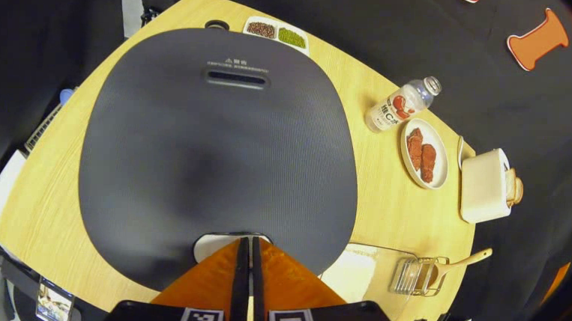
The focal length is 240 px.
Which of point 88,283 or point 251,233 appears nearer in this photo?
point 251,233

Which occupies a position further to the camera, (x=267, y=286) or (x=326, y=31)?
(x=326, y=31)

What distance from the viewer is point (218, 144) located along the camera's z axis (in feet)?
0.530

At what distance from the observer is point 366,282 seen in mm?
387

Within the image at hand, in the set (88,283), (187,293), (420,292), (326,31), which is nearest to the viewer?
(187,293)

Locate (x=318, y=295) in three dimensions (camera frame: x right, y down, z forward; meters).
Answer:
(0.016, 0.065, 0.086)

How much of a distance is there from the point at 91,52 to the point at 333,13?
942mm

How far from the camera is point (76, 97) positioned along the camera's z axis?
0.279 m

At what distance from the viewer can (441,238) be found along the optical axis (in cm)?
54.7

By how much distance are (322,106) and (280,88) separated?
0.042 meters

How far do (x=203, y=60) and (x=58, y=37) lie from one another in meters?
0.784

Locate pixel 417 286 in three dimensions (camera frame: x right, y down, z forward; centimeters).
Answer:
(27.9, 29.3, 37.0)

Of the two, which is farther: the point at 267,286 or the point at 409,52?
the point at 409,52

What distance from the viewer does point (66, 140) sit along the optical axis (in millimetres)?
256

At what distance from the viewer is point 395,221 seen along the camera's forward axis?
48.7 centimetres

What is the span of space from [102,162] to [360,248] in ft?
1.387

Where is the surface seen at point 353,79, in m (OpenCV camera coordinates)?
(0.179, -0.229, 0.565)

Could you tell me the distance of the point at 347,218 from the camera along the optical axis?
186 mm

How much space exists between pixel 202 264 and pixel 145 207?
59 mm

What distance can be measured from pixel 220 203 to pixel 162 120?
0.257ft

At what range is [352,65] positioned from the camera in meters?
0.587

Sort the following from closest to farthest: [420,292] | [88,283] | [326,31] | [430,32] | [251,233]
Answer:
[251,233] → [88,283] → [420,292] → [430,32] → [326,31]

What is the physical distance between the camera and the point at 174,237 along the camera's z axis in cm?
13.5
